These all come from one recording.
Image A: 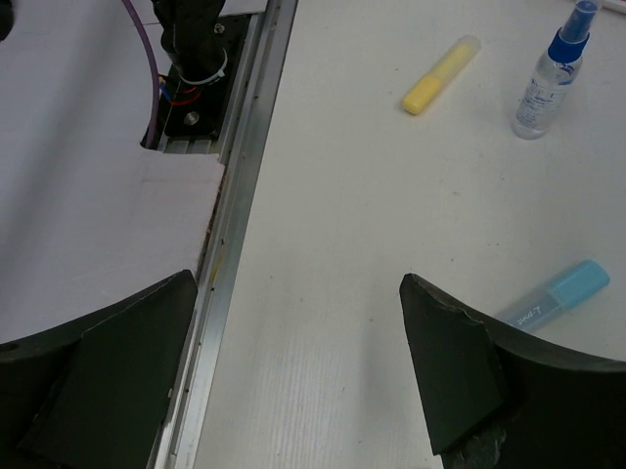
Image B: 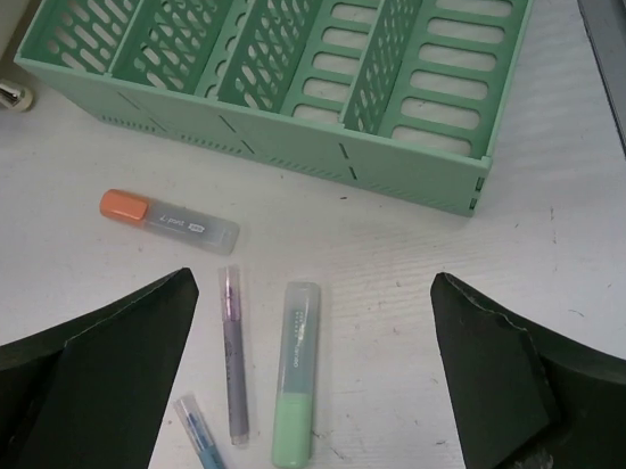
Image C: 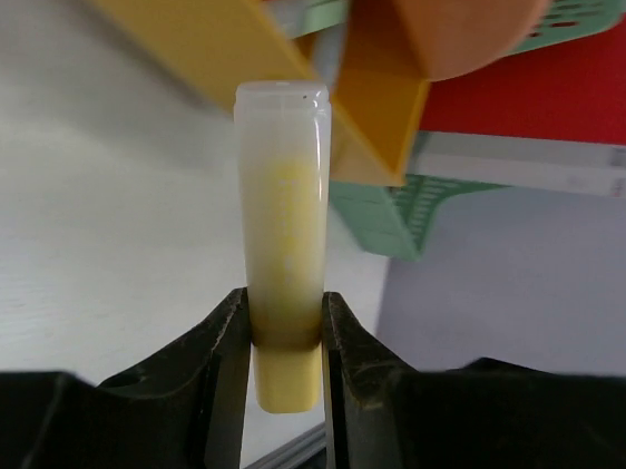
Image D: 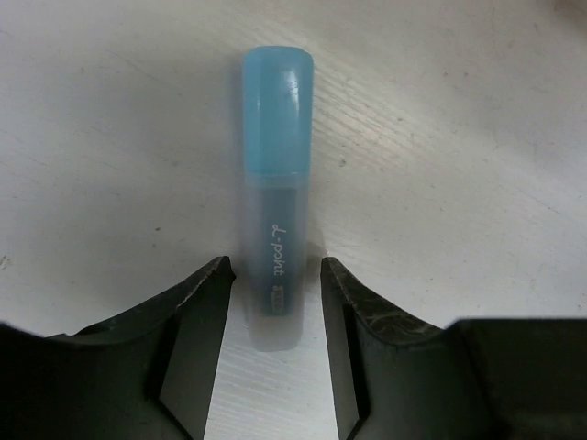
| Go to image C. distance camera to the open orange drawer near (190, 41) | 0.19 m. |
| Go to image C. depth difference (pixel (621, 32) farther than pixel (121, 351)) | 0.11 m. |
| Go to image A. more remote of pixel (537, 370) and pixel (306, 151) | Pixel (306, 151). |
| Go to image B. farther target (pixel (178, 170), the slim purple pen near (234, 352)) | Pixel (178, 170). |
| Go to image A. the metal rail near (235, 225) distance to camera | 0.41 m. |
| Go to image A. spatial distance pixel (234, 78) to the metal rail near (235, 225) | 0.20 m. |
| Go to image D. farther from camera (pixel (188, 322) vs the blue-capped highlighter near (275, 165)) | The blue-capped highlighter near (275, 165). |
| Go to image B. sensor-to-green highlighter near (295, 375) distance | 0.29 m. |
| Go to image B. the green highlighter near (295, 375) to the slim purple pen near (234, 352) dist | 0.05 m. |
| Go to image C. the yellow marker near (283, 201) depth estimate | 0.11 m. |
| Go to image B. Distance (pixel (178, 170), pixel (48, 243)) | 0.13 m. |
